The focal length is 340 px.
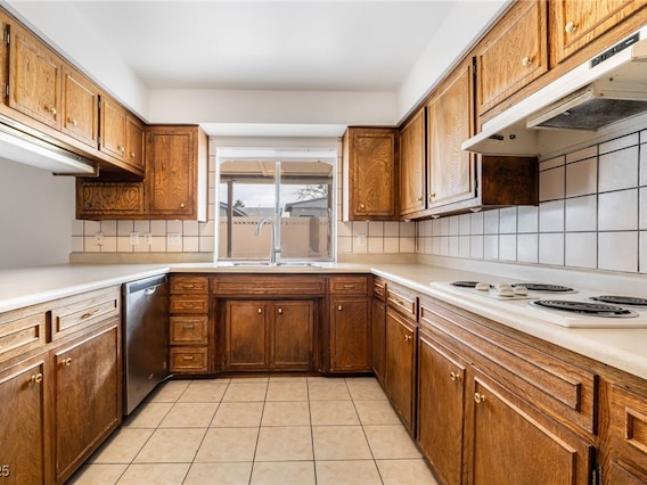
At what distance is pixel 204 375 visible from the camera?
8.51ft

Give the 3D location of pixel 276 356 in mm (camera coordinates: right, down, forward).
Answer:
(-375, 898, 2660)

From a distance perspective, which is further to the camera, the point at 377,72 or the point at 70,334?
the point at 377,72

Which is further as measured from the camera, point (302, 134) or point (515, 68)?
point (302, 134)

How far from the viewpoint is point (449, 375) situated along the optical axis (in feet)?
4.54

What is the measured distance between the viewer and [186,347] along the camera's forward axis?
8.44 ft

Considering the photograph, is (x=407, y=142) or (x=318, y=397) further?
(x=407, y=142)

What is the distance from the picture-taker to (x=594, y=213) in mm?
1418

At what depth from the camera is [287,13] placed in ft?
6.21

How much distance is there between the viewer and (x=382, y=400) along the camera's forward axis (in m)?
2.32

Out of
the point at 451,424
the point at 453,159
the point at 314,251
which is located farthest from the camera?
the point at 314,251

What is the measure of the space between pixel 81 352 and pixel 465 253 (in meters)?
2.28

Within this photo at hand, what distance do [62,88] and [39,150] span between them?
0.38m

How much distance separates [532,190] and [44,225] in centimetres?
357

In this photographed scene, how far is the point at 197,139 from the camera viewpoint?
2.86m

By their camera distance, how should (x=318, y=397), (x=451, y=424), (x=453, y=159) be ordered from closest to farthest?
(x=451, y=424), (x=453, y=159), (x=318, y=397)

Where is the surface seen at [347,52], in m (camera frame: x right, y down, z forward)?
(0.16, -1.28, 2.31)

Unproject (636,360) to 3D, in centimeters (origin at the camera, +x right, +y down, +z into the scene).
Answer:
(55, 21, 62)

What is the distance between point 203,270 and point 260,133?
4.53 feet

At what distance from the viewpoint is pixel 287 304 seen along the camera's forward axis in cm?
266

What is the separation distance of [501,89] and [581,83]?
26.7 inches

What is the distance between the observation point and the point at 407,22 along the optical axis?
2.01m

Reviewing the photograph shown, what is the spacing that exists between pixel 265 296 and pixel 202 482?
51.8 inches
